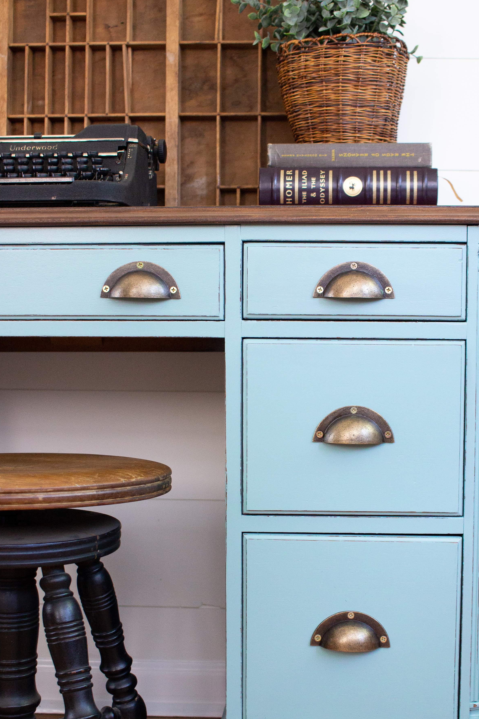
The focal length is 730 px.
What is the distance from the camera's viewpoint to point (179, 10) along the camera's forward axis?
5.52ft

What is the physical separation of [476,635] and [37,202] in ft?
3.31

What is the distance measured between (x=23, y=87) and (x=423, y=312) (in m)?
1.13

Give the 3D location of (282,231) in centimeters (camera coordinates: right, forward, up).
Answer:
(7, 116, 20)

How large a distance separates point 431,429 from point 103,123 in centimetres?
106

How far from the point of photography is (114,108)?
5.65 ft

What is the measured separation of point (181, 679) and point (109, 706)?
13.9 inches

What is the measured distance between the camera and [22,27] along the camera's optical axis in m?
1.75

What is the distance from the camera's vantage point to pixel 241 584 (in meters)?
1.14

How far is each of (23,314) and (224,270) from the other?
33 centimetres

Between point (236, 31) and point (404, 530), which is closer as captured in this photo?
point (404, 530)

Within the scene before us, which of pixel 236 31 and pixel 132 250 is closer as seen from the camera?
pixel 132 250

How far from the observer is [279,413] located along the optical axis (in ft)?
3.75

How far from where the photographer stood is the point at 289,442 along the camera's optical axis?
3.74ft

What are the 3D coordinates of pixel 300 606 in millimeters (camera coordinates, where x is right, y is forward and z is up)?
(96, 1130, -392)

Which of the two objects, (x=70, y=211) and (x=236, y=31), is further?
(x=236, y=31)

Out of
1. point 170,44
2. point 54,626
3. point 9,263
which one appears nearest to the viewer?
point 54,626

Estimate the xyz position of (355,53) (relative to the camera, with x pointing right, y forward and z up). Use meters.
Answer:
(0.22, 1.38, 0.56)

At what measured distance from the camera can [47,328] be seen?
3.91ft

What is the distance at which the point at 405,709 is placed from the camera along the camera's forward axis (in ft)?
3.62

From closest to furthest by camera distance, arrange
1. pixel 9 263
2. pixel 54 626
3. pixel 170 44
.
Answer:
pixel 54 626
pixel 9 263
pixel 170 44

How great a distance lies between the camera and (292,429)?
1.14m

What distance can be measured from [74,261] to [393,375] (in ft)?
1.76
